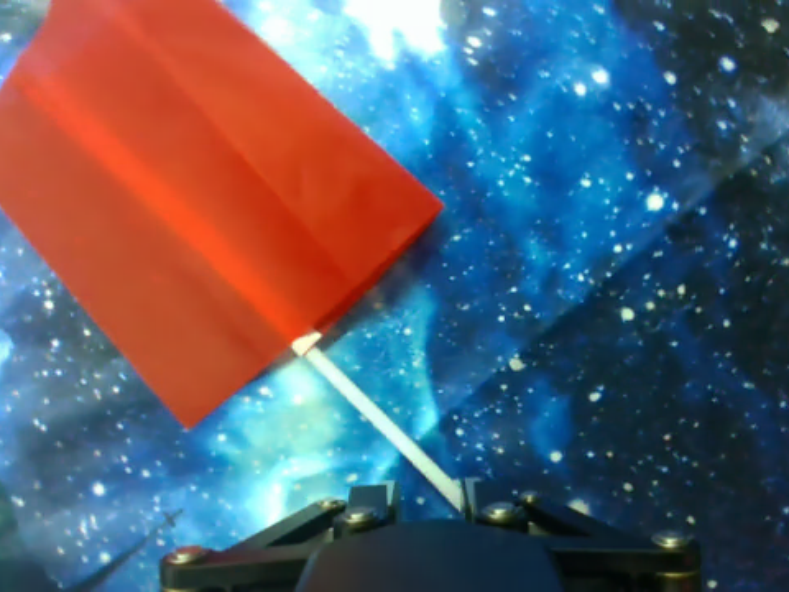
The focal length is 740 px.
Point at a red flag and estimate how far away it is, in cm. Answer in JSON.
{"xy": [214, 208], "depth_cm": 27.1}
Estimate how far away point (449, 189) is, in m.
0.277
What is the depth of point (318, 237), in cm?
27.0
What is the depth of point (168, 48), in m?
0.275
